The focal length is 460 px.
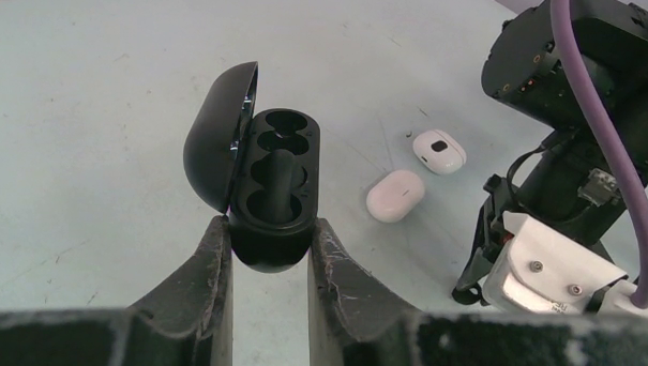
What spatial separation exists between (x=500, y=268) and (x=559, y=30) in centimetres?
11.8

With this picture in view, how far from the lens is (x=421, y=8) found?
2.336 ft

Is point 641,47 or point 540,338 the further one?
point 641,47

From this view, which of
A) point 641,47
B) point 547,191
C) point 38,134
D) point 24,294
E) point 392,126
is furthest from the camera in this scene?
point 392,126

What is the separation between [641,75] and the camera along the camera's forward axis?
0.250 metres

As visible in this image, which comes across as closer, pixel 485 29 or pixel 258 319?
pixel 258 319

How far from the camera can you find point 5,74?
0.473 metres

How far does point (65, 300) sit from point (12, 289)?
0.142 feet

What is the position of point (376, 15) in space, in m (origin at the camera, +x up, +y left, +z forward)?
(0.246, -0.075, 0.676)

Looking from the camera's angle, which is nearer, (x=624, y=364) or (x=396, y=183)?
(x=624, y=364)

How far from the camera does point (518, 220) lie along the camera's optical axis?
253 mm

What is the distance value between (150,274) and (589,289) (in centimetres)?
30.3

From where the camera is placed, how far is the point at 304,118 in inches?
6.17

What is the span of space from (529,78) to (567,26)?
4.4cm

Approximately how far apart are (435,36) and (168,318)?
664mm

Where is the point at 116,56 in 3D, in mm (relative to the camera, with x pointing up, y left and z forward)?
(151, 248, 524)

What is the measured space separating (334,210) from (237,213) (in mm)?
329

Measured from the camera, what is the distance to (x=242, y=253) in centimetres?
10.9

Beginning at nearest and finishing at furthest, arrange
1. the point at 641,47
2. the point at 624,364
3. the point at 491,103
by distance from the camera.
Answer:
1. the point at 624,364
2. the point at 641,47
3. the point at 491,103

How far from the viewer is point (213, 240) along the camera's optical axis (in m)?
0.115

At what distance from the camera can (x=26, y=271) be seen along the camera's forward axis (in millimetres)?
349

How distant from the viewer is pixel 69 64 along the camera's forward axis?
499mm

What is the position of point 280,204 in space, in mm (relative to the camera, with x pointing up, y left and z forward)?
(-6, 12, 121)
